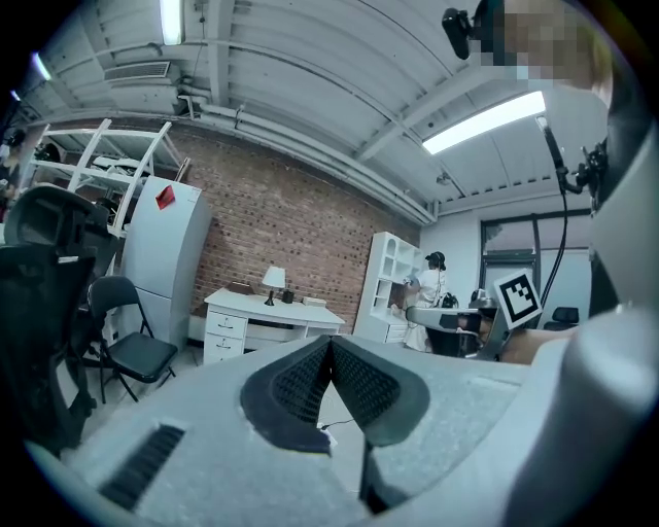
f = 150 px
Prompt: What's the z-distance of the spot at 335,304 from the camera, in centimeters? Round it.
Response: 211 cm, roughly.

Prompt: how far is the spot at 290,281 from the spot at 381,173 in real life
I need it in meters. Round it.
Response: Roughly 2.12 m.

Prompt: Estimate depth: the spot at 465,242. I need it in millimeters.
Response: Its depth is about 2138 mm.

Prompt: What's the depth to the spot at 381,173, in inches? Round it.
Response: It's roughly 87 in from the lens.

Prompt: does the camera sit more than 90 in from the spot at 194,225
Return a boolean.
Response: False

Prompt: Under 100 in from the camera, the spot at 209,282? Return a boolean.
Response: True

